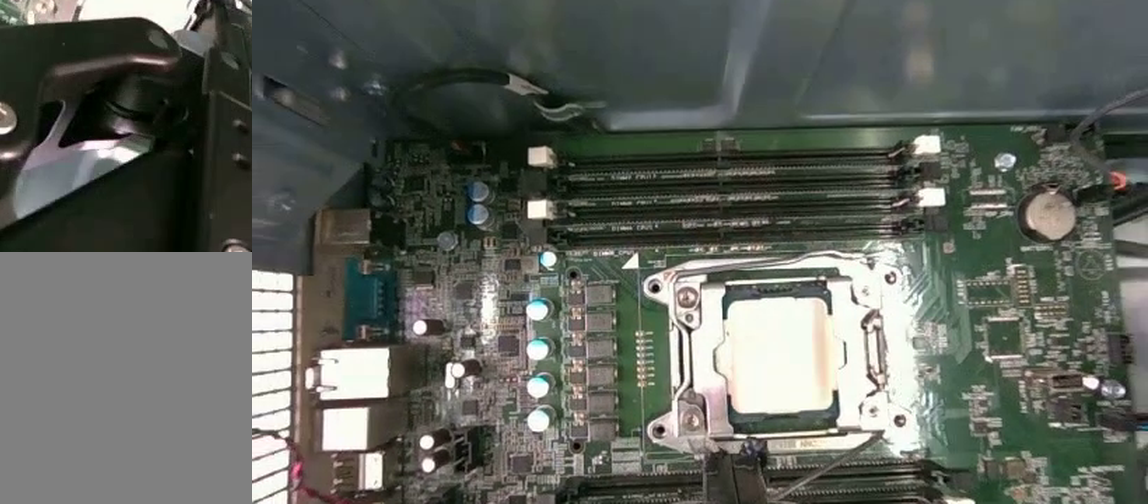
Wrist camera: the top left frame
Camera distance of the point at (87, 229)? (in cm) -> Estimated at 7.2 cm.
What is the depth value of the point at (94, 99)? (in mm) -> Roughly 113 mm.
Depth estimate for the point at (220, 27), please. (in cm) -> 13.8 cm, roughly.
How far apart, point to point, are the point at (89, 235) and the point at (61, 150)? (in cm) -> That's roughly 3.8 cm.
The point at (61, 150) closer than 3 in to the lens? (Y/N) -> N
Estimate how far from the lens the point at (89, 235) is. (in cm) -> About 7.1 cm.
